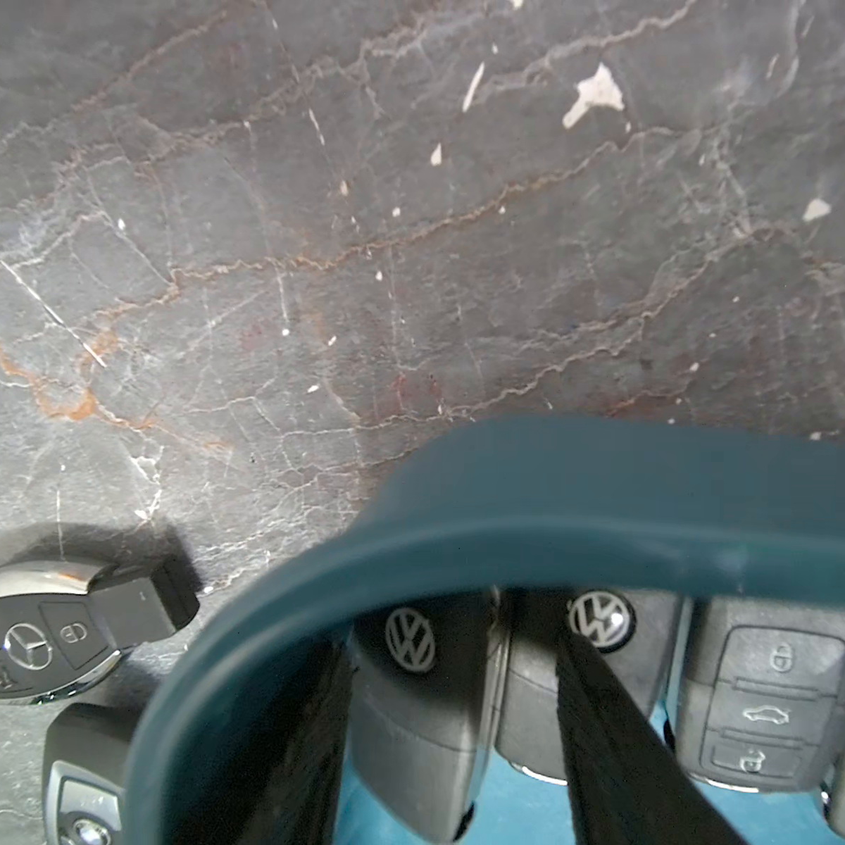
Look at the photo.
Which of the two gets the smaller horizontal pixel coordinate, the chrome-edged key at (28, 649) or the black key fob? the chrome-edged key
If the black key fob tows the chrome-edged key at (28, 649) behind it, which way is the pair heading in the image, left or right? right
